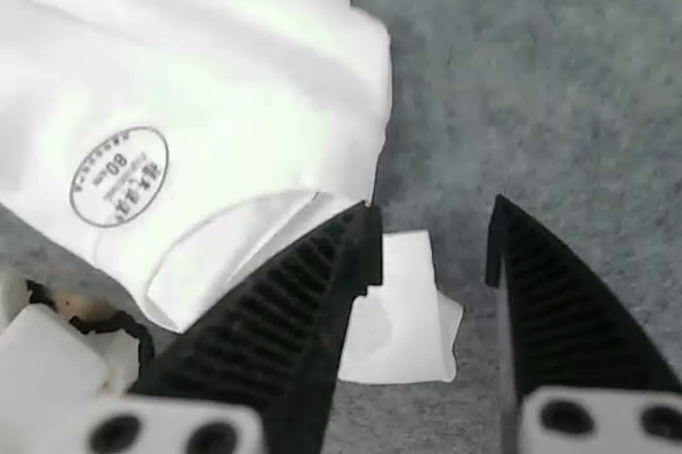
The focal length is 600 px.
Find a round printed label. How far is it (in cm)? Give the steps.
Position in the image: (119, 178)
Edges: (80, 218), (163, 135)
Size in pixels = √((163 − 80)² + (218 − 135)²) = 117 px
Real size ≈ 4.0 cm
Distance = focal length × real size ÷ size in pixels = 600 × 4.0 ÷ 117 = 20.5 cm
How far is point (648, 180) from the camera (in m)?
0.194
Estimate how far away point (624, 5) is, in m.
0.168
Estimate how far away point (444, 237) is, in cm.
21.4
